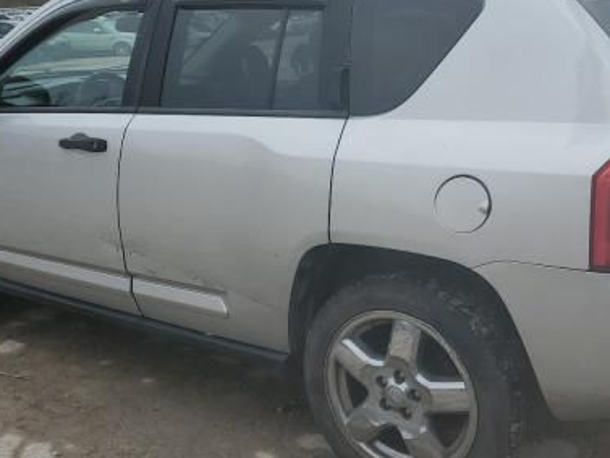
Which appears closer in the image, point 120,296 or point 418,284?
point 418,284

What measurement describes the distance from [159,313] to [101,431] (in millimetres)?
483

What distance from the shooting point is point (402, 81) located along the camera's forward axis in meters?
2.55

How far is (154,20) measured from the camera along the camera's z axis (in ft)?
10.3

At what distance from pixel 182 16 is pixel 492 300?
4.98ft

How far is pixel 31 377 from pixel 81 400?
1.19 feet

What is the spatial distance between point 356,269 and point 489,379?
0.56m

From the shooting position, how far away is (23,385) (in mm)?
3624

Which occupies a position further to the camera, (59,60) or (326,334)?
(59,60)

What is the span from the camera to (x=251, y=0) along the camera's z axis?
2.91 metres

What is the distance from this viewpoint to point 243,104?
2884 millimetres

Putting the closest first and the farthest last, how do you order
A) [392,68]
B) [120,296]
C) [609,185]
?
[609,185] → [392,68] → [120,296]

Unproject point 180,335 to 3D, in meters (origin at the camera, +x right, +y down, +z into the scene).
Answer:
(-0.46, 0.40, 3.21)

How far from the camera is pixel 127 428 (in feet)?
10.6

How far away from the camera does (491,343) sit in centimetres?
242

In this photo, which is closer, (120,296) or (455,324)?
(455,324)

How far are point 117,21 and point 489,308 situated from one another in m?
1.83

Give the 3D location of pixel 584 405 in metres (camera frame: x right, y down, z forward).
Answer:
(0.78, 0.49, 2.39)

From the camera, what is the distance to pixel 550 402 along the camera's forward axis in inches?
95.6

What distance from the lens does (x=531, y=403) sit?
2594 mm

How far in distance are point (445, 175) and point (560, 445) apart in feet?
4.00

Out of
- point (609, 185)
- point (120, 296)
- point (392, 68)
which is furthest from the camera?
point (120, 296)

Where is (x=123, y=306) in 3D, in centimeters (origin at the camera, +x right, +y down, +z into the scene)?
(-71, 30, 338)
